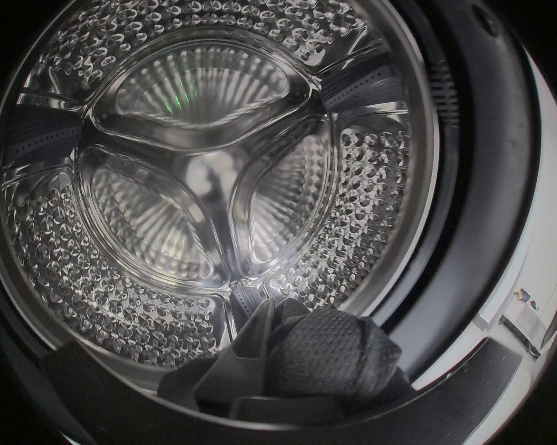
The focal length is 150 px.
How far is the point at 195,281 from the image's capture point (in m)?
0.28

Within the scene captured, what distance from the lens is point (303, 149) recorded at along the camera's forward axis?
26.5 centimetres

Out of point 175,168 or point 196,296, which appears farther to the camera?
point 196,296

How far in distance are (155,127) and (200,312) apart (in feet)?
1.10

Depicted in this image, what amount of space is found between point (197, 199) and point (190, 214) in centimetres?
3.0

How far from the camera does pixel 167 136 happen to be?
17.2 cm

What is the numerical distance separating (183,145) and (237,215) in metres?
0.14

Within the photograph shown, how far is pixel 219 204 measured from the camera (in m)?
0.24

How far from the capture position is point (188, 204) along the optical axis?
0.22 metres

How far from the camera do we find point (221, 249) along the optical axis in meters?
0.27

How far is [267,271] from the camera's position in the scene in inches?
13.08

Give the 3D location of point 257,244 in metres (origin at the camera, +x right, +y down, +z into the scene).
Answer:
(-0.042, 0.046, 0.303)

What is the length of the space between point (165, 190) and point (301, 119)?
0.26 m

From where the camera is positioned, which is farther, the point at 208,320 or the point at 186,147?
the point at 208,320

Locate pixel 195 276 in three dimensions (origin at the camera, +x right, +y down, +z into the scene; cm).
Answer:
(-17.1, 11.2, 27.8)

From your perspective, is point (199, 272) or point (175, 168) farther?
point (199, 272)

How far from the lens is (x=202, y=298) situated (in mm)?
283

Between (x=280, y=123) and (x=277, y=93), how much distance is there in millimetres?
57

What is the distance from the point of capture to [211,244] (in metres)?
0.26

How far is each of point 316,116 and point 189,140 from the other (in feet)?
0.73

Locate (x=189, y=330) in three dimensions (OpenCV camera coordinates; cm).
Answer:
(-15.6, 19.2, 20.7)
